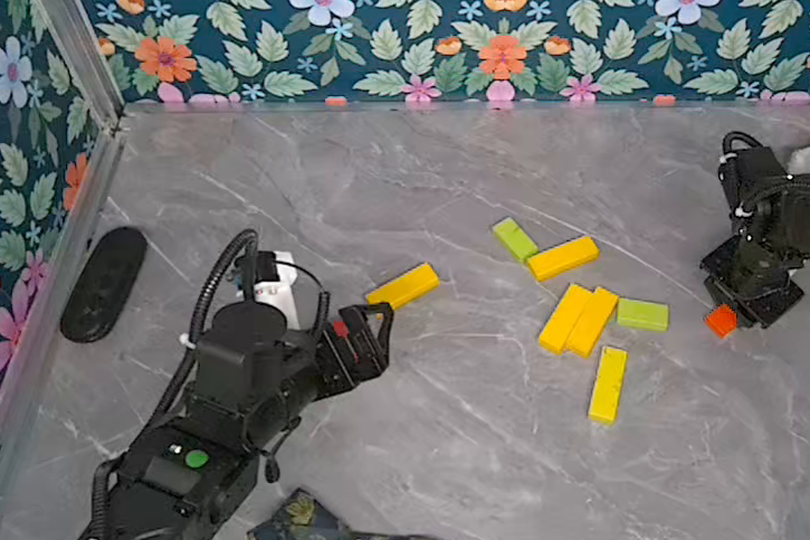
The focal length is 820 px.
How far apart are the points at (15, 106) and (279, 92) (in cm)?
35.6
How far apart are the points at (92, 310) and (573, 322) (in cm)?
57.7
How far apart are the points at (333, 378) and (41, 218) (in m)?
0.603
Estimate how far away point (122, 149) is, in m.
1.189
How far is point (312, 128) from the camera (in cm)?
120.5
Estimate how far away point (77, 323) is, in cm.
97.4
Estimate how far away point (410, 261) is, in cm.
105.3
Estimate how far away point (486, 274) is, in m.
1.044
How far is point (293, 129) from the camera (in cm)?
120.7
